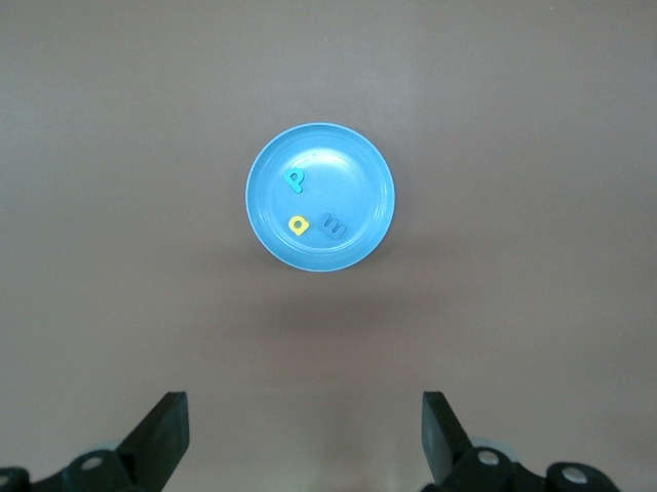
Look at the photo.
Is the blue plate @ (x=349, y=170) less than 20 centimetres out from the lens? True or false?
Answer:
false
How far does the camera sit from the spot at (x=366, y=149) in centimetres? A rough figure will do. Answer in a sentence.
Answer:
In camera coordinates, the spot at (x=366, y=149) has a depth of 52 centimetres.
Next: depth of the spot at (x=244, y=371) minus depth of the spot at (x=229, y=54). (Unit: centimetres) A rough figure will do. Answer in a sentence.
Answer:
Seen from the camera, the spot at (x=244, y=371) lies further off than the spot at (x=229, y=54) by about 10 centimetres.
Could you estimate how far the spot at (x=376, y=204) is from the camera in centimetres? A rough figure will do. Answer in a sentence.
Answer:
Measured from the camera, the spot at (x=376, y=204) is 54 centimetres away.
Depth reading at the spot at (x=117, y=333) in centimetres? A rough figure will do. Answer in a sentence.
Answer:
The distance from the camera to the spot at (x=117, y=333) is 60 centimetres.
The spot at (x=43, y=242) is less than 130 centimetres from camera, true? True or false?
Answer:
true
